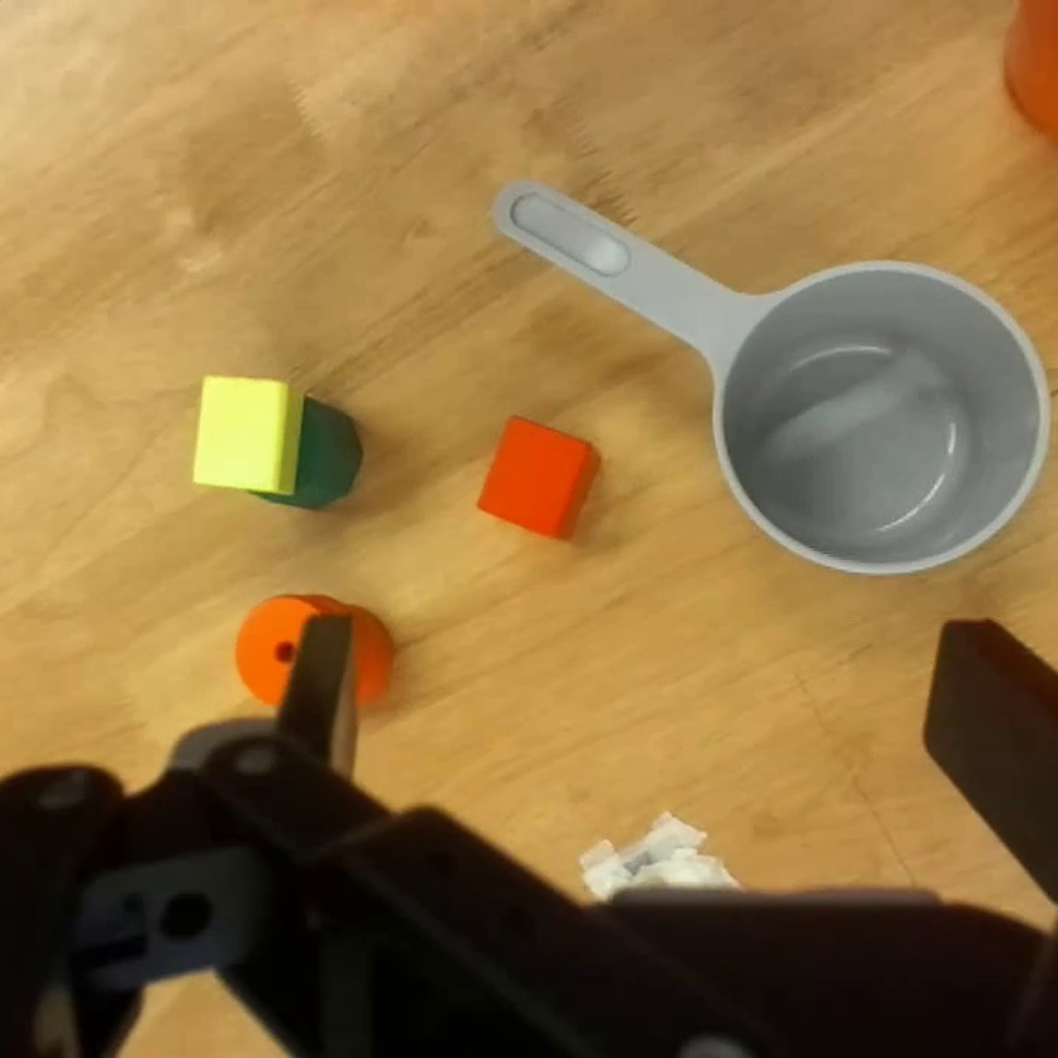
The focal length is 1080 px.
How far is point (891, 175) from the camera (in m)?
0.353
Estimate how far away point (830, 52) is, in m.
0.360
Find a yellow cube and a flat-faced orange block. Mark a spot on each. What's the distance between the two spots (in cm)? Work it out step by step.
Yellow cube: pixel (250, 406), depth ~ 33.1 cm
Flat-faced orange block: pixel (544, 465), depth ~ 34.1 cm
Gap across the image ~ 9.3 cm
Depth gap = 34.1 - 33.1 = 1.0 cm
Total distance = sqrt(gap across the image**2 + depth gap**2) = sqrt(9.3**2 + 1.0**2) = 9.4 cm
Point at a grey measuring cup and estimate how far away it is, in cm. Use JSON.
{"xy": [877, 372], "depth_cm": 34.8}
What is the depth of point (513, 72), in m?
0.386
